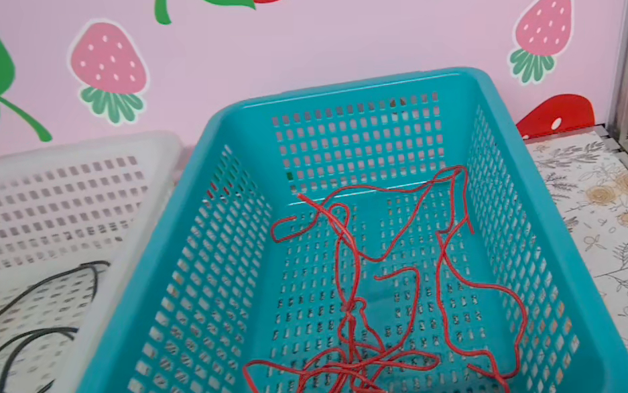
**Question:** Along the viewing direction, how far away is the spot at (220, 372)?
**Answer:** ~33.3 cm

**Question:** Find the depth of the spot at (555, 178).
**Answer:** ~42.5 cm

**Question:** Find the depth of the spot at (294, 166).
**Answer:** ~48.5 cm

**Question:** Which object has the greater depth, the spot at (159, 268) or the spot at (571, 265)?
**Answer:** The spot at (159, 268)

**Question:** Tell me how far it is between the spot at (159, 268) and the spot at (294, 166).
**Answer:** ~19.8 cm

**Question:** Where along the depth axis is the spot at (309, 97), counting from the camera?
**Answer:** ~45.5 cm

**Question:** dist the spot at (451, 123) to the spot at (309, 97)?
**Answer:** ~14.1 cm

**Question:** Estimate how far from the lens the spot at (451, 123) is.
**Answer:** ~44.1 cm

